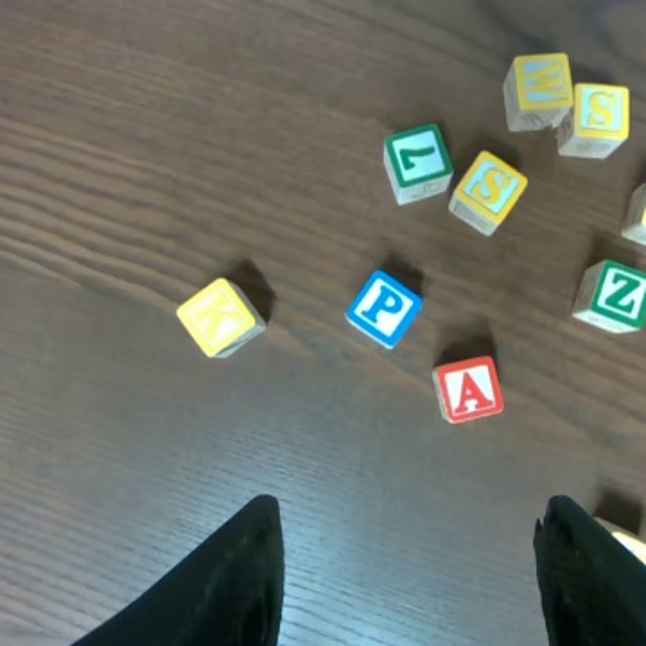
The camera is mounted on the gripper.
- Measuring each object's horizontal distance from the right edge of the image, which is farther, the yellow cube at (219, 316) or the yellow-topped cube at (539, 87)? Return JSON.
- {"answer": "the yellow cube"}
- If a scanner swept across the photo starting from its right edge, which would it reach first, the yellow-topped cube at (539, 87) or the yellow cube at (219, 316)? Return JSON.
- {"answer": "the yellow-topped cube"}
